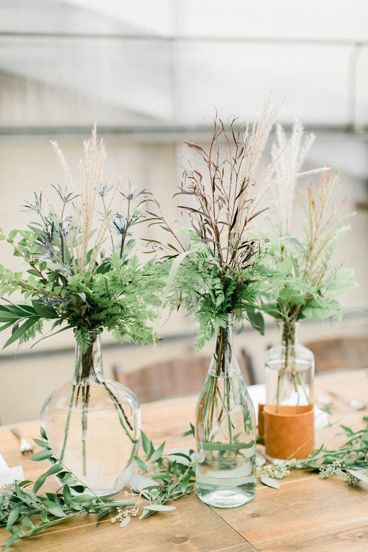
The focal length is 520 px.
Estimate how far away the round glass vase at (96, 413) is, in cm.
89.4
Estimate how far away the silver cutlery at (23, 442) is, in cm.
117.0
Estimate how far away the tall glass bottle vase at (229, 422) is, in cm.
88.3
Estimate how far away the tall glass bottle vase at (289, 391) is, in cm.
105.4
